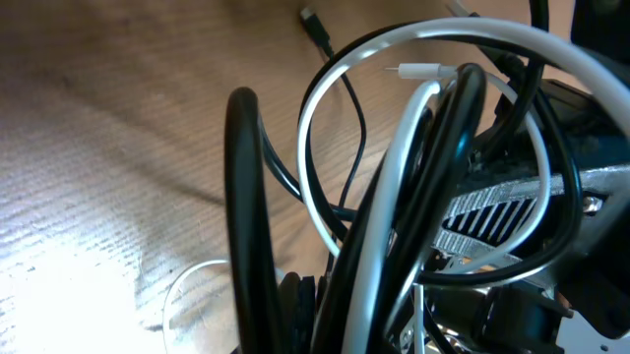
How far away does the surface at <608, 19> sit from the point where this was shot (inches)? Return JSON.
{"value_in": 4.4}
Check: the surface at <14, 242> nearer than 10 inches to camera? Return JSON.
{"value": true}
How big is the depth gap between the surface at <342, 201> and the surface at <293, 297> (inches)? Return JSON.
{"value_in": 8.5}
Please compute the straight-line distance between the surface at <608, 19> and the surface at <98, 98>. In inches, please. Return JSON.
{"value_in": 8.1}
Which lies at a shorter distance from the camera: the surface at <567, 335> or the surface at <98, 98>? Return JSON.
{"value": "surface at <98, 98>"}
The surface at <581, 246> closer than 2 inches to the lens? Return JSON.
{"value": false}
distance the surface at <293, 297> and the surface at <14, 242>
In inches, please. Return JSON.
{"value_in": 5.2}
